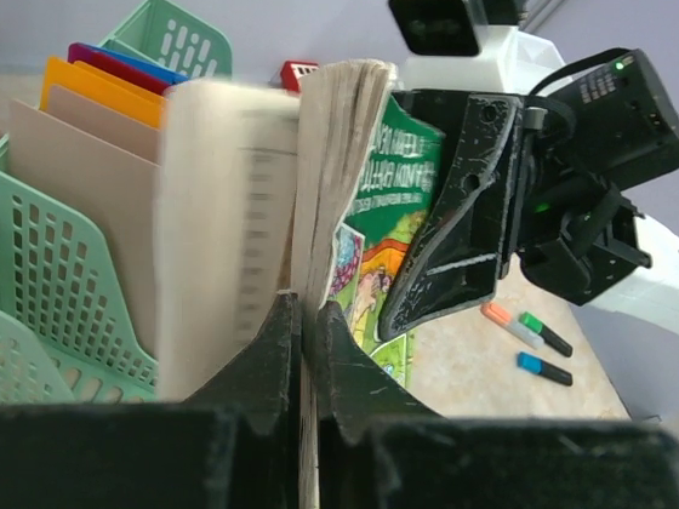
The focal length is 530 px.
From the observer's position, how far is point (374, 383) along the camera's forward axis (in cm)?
8.7

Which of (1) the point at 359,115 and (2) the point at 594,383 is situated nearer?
(1) the point at 359,115

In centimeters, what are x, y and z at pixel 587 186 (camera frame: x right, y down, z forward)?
(14.3, -4.0, 31.1)

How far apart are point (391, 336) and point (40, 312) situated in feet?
1.253

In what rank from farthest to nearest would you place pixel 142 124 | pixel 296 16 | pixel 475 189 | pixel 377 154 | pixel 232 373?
pixel 296 16, pixel 142 124, pixel 475 189, pixel 377 154, pixel 232 373

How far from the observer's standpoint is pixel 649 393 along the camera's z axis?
94.8cm

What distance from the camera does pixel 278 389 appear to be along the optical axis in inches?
3.27

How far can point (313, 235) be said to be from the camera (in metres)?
0.137

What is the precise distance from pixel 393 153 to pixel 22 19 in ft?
2.187

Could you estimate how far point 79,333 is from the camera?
0.483 meters

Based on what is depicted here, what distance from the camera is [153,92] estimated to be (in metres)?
0.353

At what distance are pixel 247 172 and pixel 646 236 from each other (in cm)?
32.0

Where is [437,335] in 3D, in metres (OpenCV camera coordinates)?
(0.144, 0.120, 0.794)

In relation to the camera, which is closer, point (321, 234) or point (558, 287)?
point (321, 234)

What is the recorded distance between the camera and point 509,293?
918 mm

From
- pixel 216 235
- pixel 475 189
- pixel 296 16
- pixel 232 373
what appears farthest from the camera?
pixel 296 16

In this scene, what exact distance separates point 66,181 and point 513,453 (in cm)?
37.6

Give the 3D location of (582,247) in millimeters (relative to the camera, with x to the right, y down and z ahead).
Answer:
(147, -4, 327)

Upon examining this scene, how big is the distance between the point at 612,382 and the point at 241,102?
1.039 meters

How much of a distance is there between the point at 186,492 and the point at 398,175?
0.608ft

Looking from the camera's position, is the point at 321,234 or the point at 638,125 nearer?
the point at 321,234

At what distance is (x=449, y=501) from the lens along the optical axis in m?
0.031

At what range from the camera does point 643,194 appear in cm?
91.4
